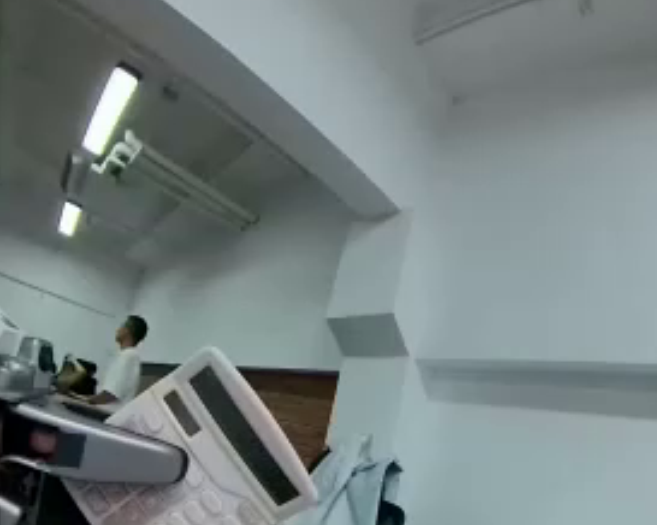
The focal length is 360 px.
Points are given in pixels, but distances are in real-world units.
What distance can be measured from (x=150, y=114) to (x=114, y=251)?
359.5cm

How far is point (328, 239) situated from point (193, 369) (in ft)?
7.57

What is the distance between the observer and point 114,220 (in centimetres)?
490.5

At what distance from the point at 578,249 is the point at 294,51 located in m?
1.33

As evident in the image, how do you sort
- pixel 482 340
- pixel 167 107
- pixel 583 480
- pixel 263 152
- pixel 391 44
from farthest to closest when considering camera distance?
pixel 263 152, pixel 167 107, pixel 391 44, pixel 482 340, pixel 583 480

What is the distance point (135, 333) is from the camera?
104.30 inches

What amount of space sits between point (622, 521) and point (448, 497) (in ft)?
2.21

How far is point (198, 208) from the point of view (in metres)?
3.67

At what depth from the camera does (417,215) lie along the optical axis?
166.1 centimetres

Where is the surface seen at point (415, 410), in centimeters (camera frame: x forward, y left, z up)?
(139.6, -35.0, -60.8)

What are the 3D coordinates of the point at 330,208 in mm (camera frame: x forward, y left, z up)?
(2671, -14, 379)

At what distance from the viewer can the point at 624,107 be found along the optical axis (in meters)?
1.35

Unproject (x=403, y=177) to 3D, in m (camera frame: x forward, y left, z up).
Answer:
(1.790, -0.345, 0.419)

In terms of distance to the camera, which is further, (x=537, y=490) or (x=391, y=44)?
(x=391, y=44)

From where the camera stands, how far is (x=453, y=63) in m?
2.06

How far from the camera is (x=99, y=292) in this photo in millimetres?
5522

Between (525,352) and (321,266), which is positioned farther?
(321,266)

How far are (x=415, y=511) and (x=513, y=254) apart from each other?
1.16 metres

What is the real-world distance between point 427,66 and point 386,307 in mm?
1549

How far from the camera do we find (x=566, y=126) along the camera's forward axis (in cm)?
151.9

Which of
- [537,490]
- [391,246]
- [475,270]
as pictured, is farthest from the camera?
[391,246]

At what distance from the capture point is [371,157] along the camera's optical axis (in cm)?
168.1

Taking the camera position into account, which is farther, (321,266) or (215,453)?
(321,266)
